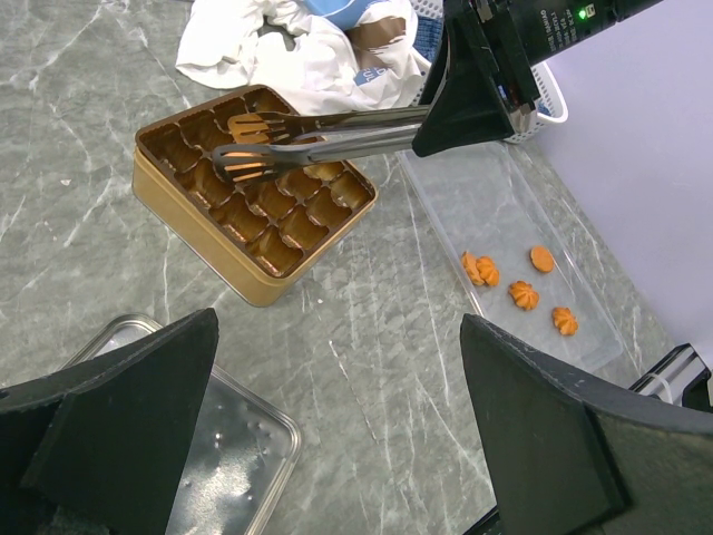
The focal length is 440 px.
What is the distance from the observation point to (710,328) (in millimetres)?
705

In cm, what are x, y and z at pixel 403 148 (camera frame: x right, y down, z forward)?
(4.1, -10.1, 36.2)

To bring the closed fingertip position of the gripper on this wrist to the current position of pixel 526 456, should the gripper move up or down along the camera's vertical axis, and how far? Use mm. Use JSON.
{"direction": "down", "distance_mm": 22}

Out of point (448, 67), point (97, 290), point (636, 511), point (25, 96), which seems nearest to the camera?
point (636, 511)

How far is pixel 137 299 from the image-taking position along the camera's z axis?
36.8cm

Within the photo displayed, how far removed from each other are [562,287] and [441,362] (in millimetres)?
285

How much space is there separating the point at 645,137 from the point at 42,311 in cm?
86.3

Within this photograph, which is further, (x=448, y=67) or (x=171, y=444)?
(x=448, y=67)

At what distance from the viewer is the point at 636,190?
745 mm

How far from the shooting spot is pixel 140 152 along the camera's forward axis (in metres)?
0.36

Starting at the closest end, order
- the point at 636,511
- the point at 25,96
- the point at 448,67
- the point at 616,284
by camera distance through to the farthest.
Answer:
the point at 636,511 < the point at 448,67 < the point at 25,96 < the point at 616,284

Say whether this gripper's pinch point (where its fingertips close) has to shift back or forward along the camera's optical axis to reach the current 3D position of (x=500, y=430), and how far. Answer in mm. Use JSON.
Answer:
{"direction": "back", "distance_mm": 42}

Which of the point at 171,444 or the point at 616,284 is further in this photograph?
the point at 616,284

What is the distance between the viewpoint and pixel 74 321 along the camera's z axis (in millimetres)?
339

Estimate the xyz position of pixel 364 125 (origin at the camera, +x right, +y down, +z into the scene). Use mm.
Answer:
(8, -121, 364)

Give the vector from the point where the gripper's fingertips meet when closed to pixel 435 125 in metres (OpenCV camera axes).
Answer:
(0.067, -0.128, 0.182)

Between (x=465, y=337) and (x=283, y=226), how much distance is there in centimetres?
29.7

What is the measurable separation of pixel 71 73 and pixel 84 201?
0.16 m

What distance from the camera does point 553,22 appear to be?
0.27 metres

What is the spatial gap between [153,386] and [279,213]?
333 mm

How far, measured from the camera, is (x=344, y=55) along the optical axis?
0.61 m

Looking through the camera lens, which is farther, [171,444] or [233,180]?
[233,180]

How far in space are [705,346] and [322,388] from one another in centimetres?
68.7

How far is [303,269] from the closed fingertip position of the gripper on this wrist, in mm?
259

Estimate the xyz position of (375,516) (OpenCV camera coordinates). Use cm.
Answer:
(1.8, 21.2, 37.2)

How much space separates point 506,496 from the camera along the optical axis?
0.10 metres

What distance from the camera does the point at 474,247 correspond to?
1.969 feet
